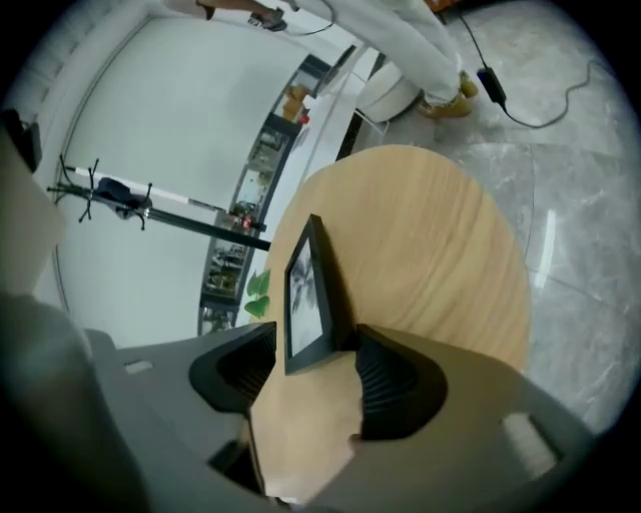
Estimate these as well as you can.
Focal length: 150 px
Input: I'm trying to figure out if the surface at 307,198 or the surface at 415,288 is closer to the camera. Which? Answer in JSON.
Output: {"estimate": "surface at 415,288"}
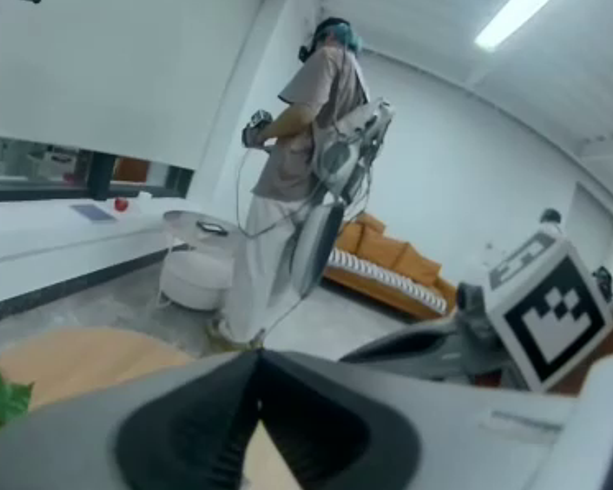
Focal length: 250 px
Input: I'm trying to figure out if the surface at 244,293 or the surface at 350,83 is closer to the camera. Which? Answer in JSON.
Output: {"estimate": "surface at 350,83"}
